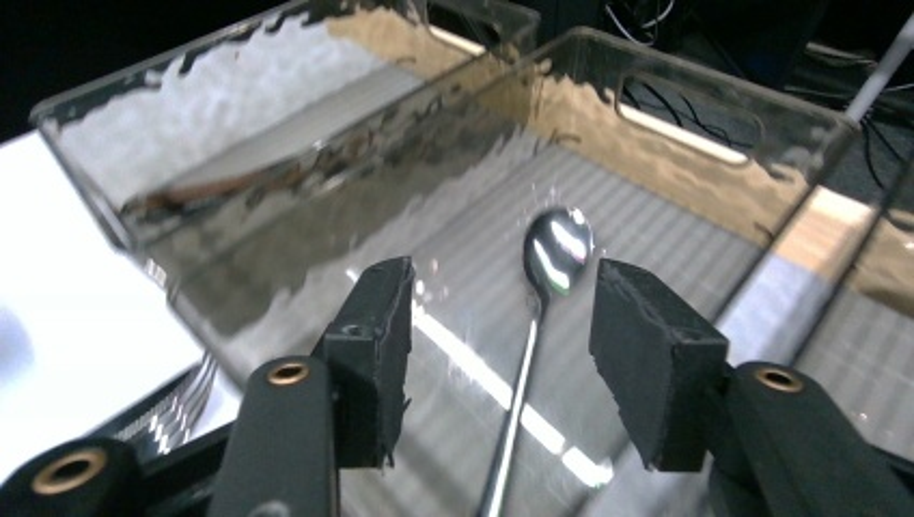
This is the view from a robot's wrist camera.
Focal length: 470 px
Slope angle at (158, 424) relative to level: 4 degrees
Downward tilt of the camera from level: 51 degrees
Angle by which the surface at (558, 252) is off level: 24 degrees
